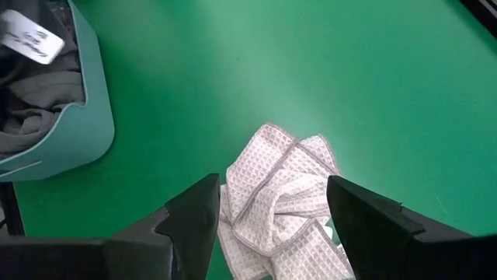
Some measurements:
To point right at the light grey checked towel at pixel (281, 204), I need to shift 2.4 centimetres right and 11.4 centimetres down.
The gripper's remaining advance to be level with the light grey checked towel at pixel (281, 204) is 15.2 centimetres.
